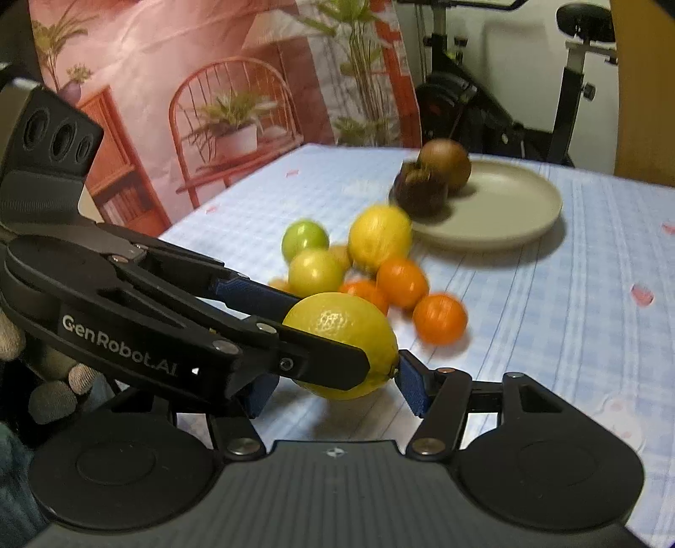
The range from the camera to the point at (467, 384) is 9 cm.
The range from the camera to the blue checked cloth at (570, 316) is 19 cm.
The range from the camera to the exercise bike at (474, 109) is 94 cm.
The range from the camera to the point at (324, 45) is 82 cm.
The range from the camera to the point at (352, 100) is 97 cm.
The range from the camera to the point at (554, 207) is 26 cm.
